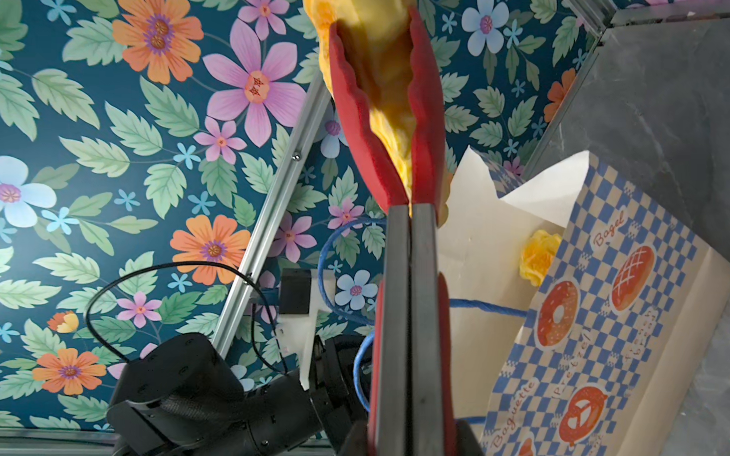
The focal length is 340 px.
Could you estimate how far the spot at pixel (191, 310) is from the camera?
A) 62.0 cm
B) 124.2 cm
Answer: A
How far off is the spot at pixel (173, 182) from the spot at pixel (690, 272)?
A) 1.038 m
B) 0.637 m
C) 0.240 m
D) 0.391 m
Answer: B
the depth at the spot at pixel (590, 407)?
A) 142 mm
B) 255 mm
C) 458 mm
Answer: B
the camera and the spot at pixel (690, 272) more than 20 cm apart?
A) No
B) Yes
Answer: B
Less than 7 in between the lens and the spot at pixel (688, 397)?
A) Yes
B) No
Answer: B
